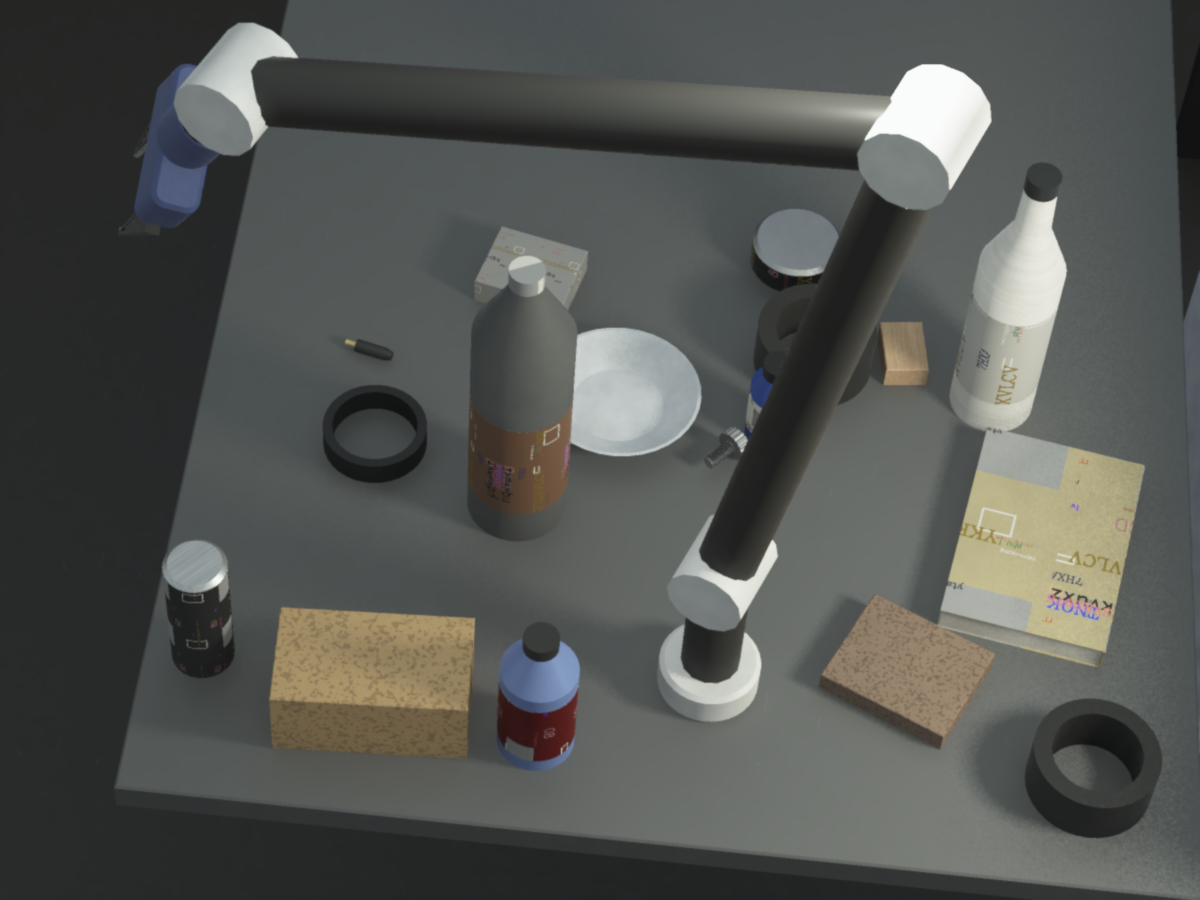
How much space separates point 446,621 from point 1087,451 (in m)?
0.618

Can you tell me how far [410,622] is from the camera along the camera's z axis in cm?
251.5

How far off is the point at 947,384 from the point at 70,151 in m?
1.645

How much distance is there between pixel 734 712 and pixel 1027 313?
17.07 inches

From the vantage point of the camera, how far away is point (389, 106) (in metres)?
2.109

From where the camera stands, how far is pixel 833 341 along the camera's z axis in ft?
7.042

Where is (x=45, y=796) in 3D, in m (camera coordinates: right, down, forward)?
(-0.627, 0.392, 3.431)

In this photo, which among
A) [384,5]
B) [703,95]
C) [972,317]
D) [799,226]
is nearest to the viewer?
[703,95]

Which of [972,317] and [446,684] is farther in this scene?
[972,317]

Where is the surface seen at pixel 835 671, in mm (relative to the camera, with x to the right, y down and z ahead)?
(199, 188, 2571)

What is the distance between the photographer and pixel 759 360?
9.106 feet

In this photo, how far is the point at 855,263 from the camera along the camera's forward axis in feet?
6.814

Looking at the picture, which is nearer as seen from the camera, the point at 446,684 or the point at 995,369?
the point at 446,684

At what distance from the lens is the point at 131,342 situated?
3844mm

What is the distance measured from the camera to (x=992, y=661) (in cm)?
259.6

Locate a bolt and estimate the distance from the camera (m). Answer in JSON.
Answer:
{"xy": [728, 447], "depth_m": 2.716}

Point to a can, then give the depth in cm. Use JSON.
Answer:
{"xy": [199, 608], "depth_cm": 247.4}

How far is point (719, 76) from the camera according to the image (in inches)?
119.20

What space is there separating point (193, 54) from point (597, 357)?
155.4 centimetres
